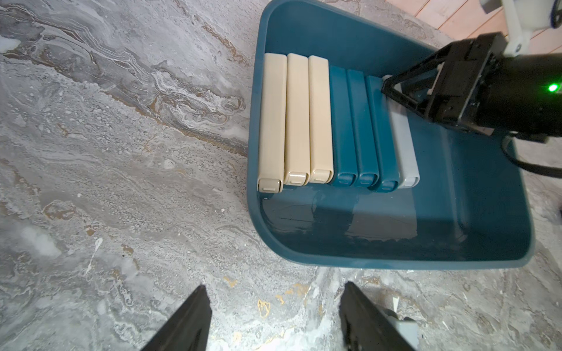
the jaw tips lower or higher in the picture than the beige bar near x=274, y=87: lower
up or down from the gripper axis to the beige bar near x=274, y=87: up
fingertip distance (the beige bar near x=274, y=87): 178 mm
